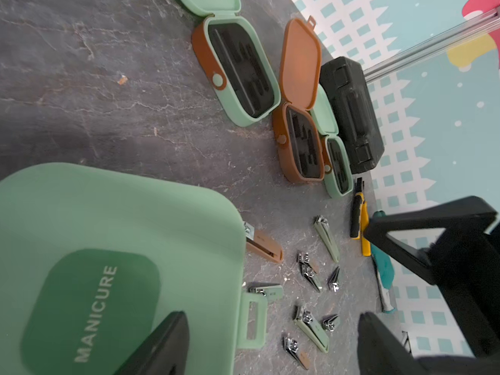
Which way does the mint green case located at (70, 235) travel if it's shoved inward, toward the photo's middle, right or left? Answer: Right
Which way does the mint green case located at (70, 235) travel if it's shoved inward, toward the photo's middle, right or left? Answer: Right
